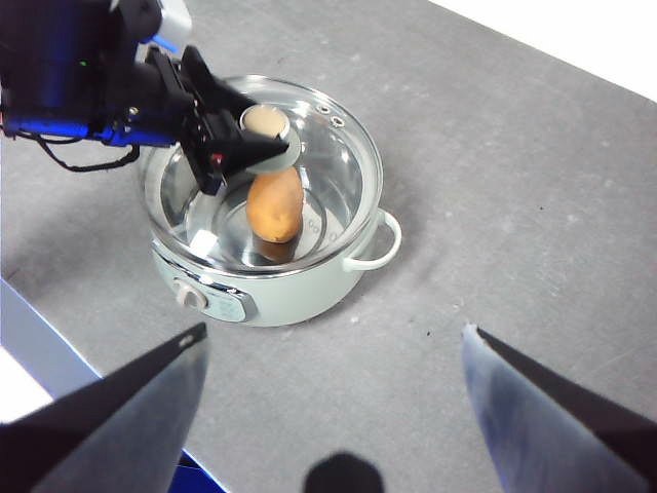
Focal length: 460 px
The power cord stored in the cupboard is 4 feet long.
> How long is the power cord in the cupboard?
The power cord in the cupboard is 4 feet long.
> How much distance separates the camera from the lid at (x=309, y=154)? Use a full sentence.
The depth of the lid at (x=309, y=154) is 527mm.
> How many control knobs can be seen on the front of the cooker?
Just one
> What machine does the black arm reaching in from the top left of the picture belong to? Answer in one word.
Robot
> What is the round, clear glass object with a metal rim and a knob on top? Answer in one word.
Lid
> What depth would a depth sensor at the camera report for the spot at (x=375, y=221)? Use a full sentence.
The spot at (x=375, y=221) is at a depth of 463mm.
